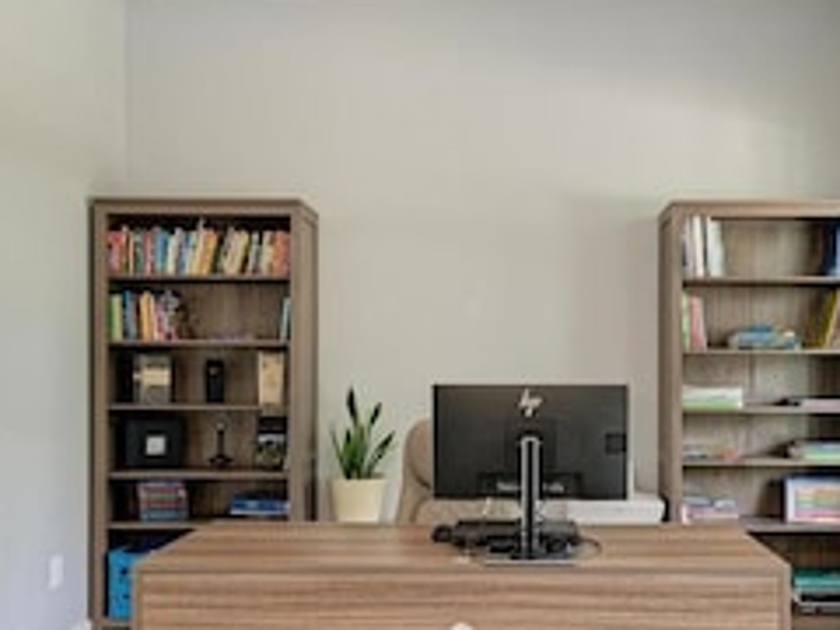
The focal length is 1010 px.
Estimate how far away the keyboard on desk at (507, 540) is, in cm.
265.6
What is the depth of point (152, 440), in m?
4.316
